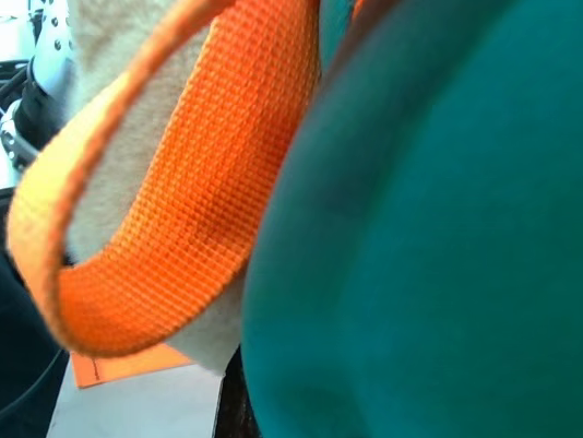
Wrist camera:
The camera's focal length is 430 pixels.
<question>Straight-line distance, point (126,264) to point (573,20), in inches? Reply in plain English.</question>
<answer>2 inches or so.</answer>
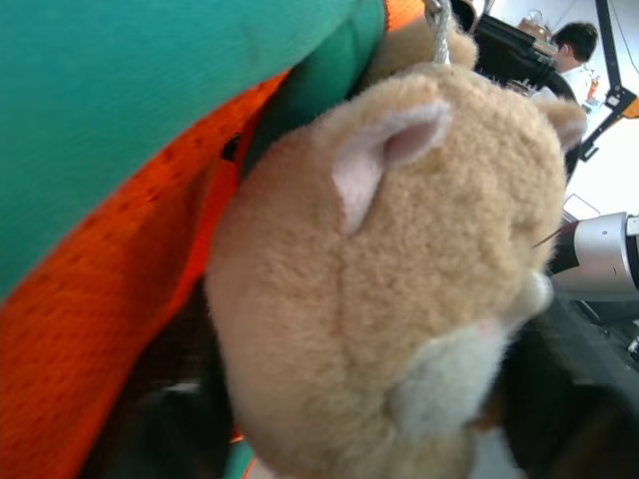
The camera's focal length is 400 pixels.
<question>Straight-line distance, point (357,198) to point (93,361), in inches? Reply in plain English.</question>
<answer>2 inches or so.</answer>
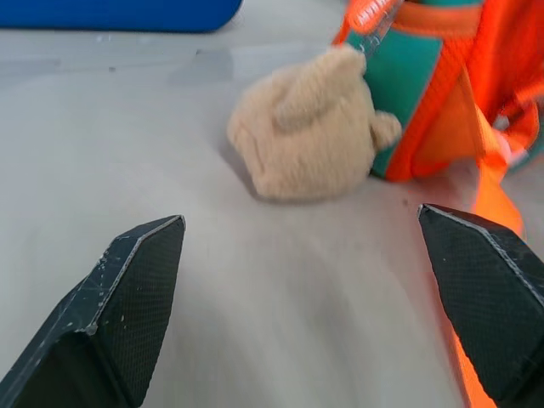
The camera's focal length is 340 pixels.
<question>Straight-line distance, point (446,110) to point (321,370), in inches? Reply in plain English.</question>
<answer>6 inches or so.</answer>
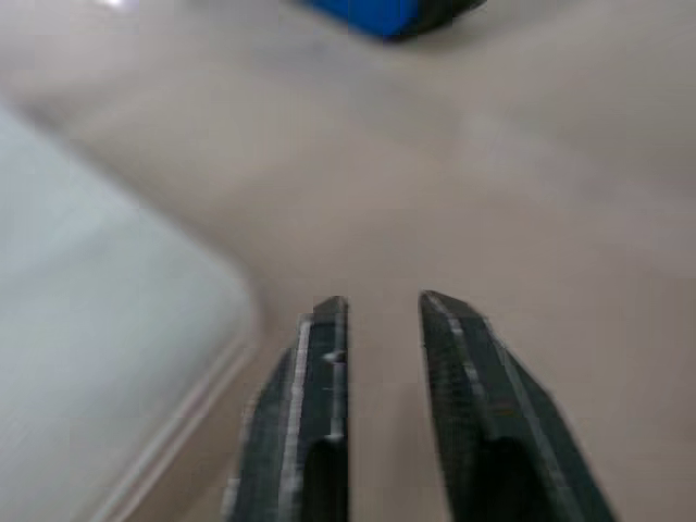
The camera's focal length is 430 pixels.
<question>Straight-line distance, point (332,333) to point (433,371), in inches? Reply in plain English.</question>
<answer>1 inch or so.</answer>
